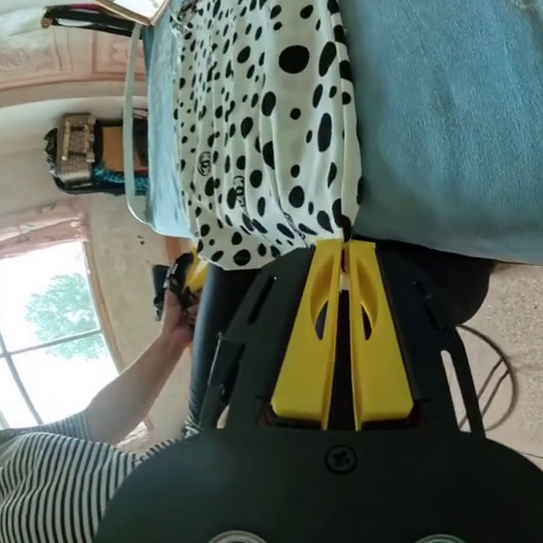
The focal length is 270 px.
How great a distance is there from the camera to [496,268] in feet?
1.601

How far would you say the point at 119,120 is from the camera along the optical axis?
6.515ft

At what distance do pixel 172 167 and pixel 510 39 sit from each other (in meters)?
0.713

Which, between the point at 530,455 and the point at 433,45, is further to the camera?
the point at 530,455

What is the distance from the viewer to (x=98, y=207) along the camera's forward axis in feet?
8.469

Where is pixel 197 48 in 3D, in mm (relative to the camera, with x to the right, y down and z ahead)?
(-168, -411, 409)

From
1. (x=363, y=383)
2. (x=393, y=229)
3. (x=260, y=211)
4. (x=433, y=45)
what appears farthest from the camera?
(x=260, y=211)

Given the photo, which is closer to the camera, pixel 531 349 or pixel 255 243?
pixel 255 243

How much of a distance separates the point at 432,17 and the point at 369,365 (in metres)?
0.194

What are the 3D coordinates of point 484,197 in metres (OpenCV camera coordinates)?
(0.111, -0.039, 0.110)

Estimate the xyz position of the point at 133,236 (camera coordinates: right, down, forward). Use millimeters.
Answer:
(-1552, -354, 2879)

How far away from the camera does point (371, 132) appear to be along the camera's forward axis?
160mm

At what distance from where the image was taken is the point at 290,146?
214mm

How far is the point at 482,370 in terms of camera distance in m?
0.567

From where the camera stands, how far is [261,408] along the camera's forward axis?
0.209 feet

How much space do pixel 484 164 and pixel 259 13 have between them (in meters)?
0.319

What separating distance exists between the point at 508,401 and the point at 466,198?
773 millimetres

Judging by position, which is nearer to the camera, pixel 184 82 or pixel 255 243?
pixel 255 243

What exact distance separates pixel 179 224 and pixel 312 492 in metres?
0.692

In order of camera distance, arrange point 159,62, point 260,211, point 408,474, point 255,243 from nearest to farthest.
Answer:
point 408,474
point 260,211
point 255,243
point 159,62

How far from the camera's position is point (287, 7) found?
18.5 centimetres

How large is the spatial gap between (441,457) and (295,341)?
4.8 centimetres

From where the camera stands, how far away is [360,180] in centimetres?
17.6
